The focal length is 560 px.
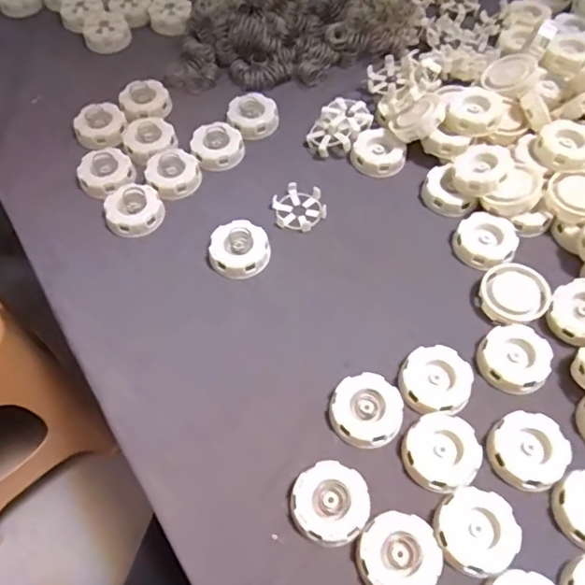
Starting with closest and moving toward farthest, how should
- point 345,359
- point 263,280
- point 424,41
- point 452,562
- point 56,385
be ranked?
point 452,562 → point 345,359 → point 263,280 → point 424,41 → point 56,385

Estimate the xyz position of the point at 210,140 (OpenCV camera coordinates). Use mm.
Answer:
(-97, -180, 667)

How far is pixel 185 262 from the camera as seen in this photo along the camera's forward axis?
0.606 meters

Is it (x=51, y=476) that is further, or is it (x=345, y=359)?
(x=51, y=476)

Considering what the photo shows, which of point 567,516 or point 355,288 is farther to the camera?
point 355,288

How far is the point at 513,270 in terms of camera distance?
0.562m

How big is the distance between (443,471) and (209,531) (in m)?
0.196

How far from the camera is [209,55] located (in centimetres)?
75.9

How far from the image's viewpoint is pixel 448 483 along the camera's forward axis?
459 mm

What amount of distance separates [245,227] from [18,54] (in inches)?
17.97

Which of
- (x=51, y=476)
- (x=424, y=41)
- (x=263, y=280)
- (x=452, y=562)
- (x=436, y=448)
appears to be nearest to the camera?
(x=452, y=562)

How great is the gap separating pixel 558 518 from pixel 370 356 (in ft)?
0.661

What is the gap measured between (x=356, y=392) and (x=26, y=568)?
944mm

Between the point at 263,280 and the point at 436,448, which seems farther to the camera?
the point at 263,280

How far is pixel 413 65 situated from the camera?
684 millimetres

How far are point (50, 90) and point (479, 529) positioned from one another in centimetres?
70.5

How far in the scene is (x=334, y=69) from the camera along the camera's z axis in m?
0.743

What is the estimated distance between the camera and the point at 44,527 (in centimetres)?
112.4

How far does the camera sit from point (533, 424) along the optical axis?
1.566 ft

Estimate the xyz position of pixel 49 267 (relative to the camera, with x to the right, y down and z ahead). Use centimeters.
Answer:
(-26.0, -2.6, 60.3)

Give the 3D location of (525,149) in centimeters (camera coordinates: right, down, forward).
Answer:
(25.8, -15.8, 62.3)

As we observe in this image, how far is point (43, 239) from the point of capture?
62.3cm

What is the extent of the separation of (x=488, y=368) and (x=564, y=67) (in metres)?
0.404
